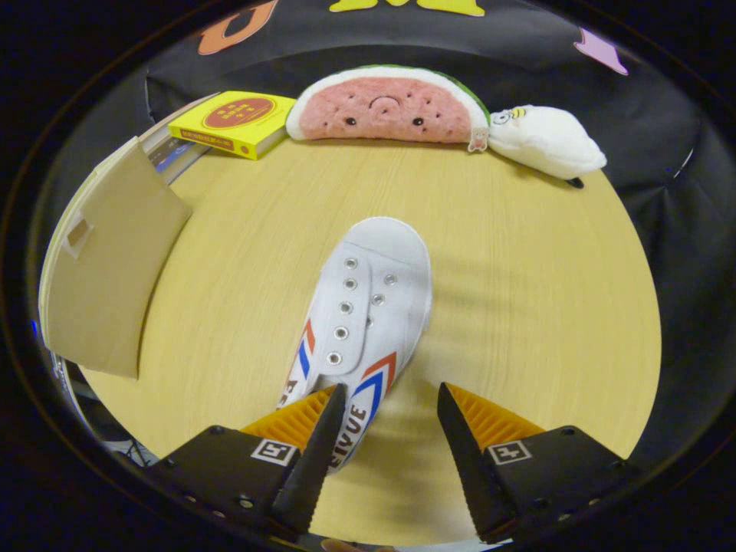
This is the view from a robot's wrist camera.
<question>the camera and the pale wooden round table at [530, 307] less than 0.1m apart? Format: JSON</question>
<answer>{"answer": false}</answer>
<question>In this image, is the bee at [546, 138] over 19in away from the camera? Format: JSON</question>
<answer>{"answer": false}</answer>
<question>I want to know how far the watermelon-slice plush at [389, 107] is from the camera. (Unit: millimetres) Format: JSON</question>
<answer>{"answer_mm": 246}</answer>
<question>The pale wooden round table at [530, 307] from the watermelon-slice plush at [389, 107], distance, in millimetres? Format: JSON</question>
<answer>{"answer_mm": 318}</answer>
